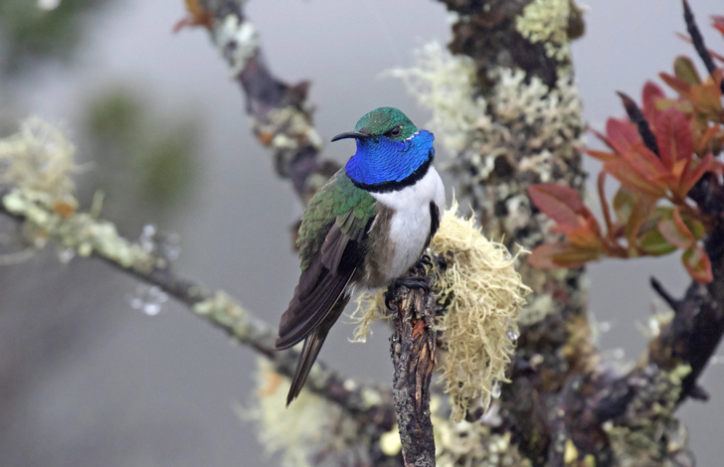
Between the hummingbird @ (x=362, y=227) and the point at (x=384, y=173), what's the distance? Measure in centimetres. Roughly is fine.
roughly 2 centimetres
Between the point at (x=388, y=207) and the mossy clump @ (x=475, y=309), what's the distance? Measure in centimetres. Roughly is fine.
roughly 4 centimetres
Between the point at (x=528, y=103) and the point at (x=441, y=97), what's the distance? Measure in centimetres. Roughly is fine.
roughly 4 centimetres
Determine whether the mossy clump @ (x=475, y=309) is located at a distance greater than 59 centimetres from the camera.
no
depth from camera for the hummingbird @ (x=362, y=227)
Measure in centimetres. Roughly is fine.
roughly 27 centimetres
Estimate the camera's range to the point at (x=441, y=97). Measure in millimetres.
roughly 376 millimetres
